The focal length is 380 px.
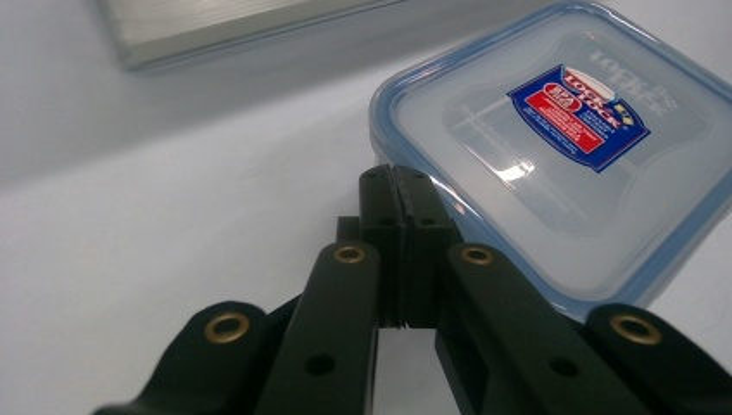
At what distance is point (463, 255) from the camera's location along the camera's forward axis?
0.262ft

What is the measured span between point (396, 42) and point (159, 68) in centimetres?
12.2

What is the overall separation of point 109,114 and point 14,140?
35 millimetres

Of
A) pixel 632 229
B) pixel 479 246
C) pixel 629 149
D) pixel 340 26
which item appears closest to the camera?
pixel 479 246

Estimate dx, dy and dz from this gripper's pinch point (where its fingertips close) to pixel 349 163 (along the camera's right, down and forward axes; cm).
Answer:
(-1.7, -2.1, 5.2)

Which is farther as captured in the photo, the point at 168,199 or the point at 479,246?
the point at 168,199

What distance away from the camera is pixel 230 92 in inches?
6.96

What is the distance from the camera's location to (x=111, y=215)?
0.462 feet

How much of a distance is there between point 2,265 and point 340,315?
0.137 meters

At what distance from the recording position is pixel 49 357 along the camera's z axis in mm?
115

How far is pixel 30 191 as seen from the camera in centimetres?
14.2

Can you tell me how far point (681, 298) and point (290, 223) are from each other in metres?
0.156

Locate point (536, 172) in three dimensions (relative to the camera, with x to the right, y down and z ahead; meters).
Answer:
(0.078, -0.016, 0.171)

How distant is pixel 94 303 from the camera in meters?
0.124

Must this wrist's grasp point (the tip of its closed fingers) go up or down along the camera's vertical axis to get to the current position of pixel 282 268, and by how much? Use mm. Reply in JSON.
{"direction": "down", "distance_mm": 20}

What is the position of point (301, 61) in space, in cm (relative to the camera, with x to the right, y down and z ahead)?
(-3.3, -7.5, 19.2)

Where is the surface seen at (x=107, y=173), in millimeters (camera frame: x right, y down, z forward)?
(-104, -14, 149)

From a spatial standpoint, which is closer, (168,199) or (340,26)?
(168,199)

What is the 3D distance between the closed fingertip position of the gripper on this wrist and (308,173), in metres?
0.061

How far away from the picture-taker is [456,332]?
0.250 ft

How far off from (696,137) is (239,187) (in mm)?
226

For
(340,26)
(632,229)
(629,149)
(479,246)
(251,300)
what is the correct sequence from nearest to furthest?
1. (479,246)
2. (251,300)
3. (632,229)
4. (629,149)
5. (340,26)

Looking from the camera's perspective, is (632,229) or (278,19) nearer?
(632,229)

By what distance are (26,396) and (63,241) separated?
0.166ft

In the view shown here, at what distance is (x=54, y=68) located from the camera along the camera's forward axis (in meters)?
0.173

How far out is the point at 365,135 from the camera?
0.172 metres

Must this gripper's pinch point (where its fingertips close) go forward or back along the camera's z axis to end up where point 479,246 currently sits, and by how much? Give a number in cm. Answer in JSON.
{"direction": "back", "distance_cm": 2.8}
